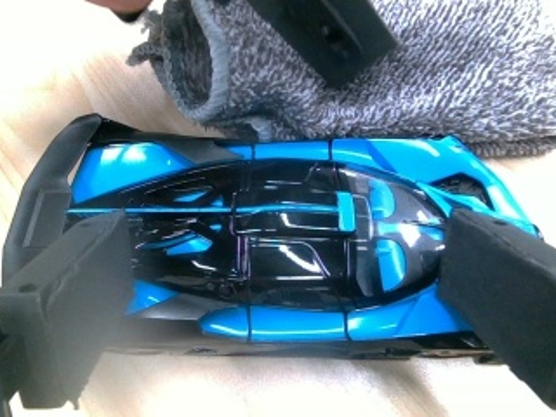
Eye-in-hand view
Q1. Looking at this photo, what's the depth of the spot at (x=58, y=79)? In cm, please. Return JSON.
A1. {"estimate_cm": 16.8}

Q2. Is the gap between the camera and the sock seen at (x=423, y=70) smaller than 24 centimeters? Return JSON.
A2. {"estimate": true}

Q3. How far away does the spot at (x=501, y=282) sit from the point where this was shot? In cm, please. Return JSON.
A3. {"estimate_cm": 7.2}

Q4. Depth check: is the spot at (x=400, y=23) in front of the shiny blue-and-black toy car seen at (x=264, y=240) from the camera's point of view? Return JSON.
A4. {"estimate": false}

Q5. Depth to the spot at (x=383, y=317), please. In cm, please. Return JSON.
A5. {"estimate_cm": 9.8}

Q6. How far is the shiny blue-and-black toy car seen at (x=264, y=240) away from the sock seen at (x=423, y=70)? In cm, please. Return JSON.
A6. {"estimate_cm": 8.5}

